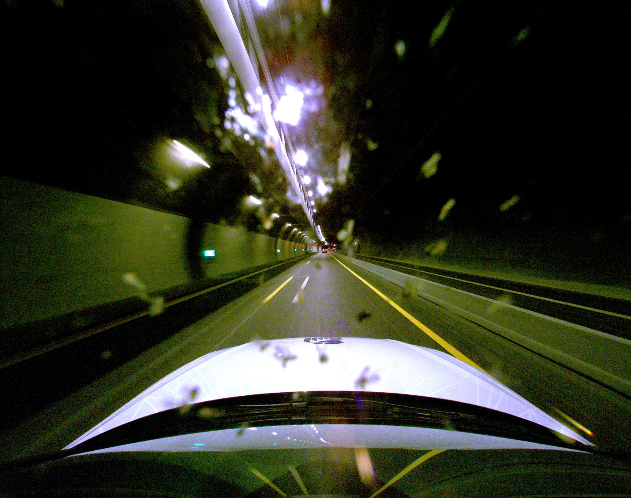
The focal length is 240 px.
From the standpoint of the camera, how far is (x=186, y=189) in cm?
981

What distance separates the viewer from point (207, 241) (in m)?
13.1

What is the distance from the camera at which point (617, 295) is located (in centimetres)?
709

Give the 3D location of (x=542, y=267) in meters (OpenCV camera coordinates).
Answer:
(10.44, 0.90, 11.05)

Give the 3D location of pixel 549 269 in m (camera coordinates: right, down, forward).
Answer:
(10.45, 1.00, 10.73)

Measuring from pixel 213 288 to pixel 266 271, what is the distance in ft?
23.3

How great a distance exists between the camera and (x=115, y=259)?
24.1 feet

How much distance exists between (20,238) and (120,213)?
8.05 feet

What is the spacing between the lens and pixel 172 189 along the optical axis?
9091mm

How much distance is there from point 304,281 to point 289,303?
15.2ft

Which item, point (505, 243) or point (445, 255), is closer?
point (505, 243)

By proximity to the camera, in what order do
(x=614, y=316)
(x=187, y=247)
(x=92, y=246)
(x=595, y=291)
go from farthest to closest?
(x=187, y=247) > (x=595, y=291) > (x=92, y=246) > (x=614, y=316)

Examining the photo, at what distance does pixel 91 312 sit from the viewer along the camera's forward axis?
570 cm

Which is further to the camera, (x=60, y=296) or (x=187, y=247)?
(x=187, y=247)

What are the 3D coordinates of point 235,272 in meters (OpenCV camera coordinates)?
(-5.70, 1.63, 15.92)

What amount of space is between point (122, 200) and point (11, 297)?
3466 mm

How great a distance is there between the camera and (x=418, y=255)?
25.7 meters

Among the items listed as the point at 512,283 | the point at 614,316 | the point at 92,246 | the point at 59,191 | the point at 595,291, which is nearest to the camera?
the point at 614,316

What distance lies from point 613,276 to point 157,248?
16.7 metres

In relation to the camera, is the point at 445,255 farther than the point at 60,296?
Yes

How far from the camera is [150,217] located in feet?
28.3

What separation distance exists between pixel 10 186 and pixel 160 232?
4.61 m

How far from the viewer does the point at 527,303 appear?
20.6ft
